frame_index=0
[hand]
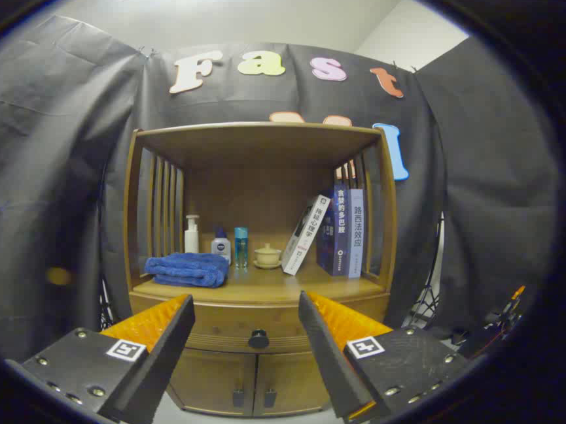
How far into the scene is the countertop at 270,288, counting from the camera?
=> The camera sees the countertop at 270,288 at a depth of 0.444 m.
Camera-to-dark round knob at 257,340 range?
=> Seen from the camera, the dark round knob at 257,340 lies at a depth of 0.309 m.
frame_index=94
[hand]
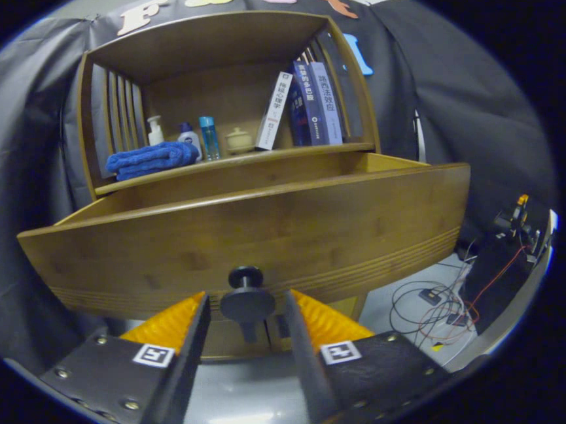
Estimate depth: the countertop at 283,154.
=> In this image, the depth of the countertop at 283,154 is roughly 0.334 m.
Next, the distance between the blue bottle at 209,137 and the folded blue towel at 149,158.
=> The distance of the blue bottle at 209,137 from the folded blue towel at 149,158 is about 0.246 m.
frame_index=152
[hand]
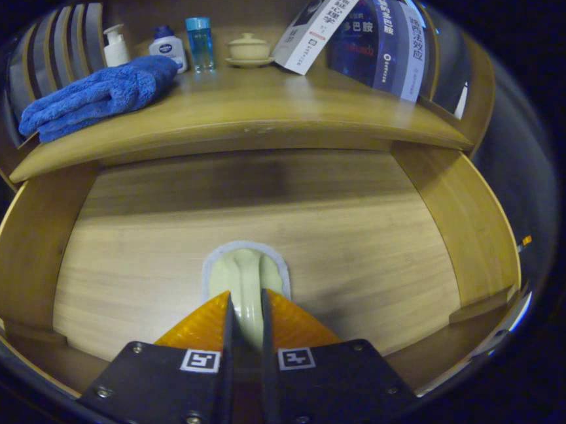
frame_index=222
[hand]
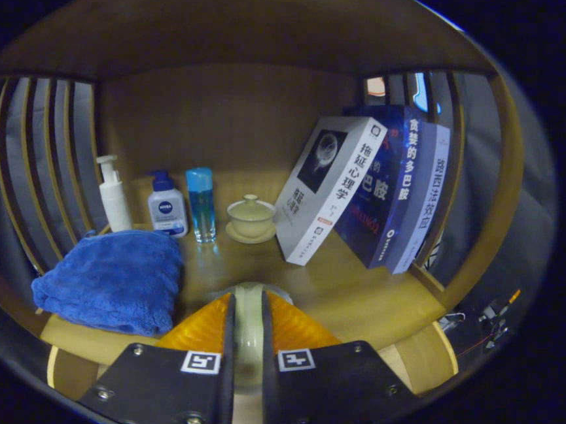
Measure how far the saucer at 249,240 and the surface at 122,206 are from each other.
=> The actual distance between the saucer at 249,240 and the surface at 122,206 is close to 0.233 m.
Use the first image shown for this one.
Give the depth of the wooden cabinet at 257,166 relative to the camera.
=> The camera's distance to the wooden cabinet at 257,166 comes out to 0.706 m.
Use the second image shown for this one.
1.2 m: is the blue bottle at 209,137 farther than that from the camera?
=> No.
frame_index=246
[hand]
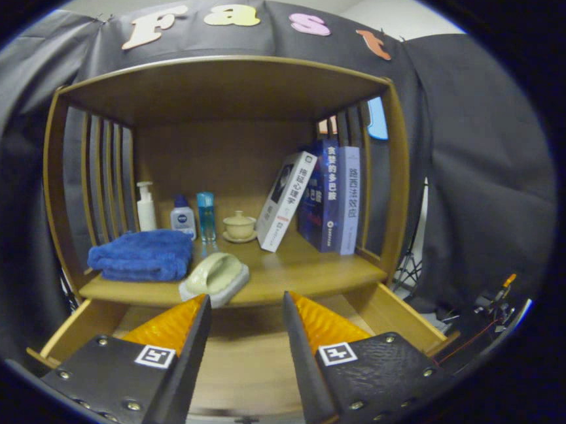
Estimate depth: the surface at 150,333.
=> The camera sees the surface at 150,333 at a depth of 0.073 m.
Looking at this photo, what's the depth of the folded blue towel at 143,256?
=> In camera coordinates, the folded blue towel at 143,256 has a depth of 0.280 m.
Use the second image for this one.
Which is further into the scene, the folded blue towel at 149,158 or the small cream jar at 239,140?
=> Of the folded blue towel at 149,158 and the small cream jar at 239,140, the one sitting further away is the small cream jar.
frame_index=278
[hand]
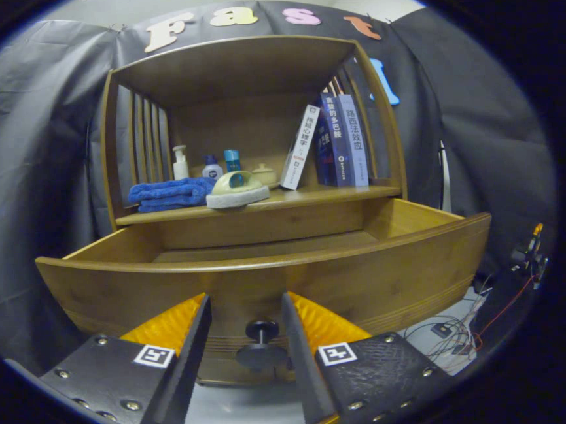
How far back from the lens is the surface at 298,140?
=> In this image, the depth of the surface at 298,140 is roughly 0.495 m.
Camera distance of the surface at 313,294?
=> The surface at 313,294 has a depth from the camera of 0.146 m.
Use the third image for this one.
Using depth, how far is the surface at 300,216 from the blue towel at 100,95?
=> Measured in 3D, the distance from the surface at 300,216 to the blue towel at 100,95 is 0.239 m.
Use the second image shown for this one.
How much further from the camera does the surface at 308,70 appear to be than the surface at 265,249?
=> Taking the surface at 265,249 as the reference, the surface at 308,70 is farther away by 0.270 m.
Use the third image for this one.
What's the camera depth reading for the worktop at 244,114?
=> The depth of the worktop at 244,114 is 0.130 m.
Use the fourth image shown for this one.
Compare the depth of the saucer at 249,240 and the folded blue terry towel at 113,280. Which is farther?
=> Between the saucer at 249,240 and the folded blue terry towel at 113,280, the greater distance from the camera belongs to the saucer.
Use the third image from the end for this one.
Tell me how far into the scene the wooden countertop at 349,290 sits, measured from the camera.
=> Seen from the camera, the wooden countertop at 349,290 lies at a depth of 0.261 m.
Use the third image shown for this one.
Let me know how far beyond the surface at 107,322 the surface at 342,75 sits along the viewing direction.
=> The distance from the camera to the surface at 342,75 minus the distance to the surface at 107,322 comes out to 0.165 m.
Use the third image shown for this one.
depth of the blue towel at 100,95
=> The camera is separated from the blue towel at 100,95 by 0.104 m.
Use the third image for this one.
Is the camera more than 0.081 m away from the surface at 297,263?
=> Yes.
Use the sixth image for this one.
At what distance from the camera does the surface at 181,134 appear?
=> Looking through the camera, the surface at 181,134 is about 0.619 m away.
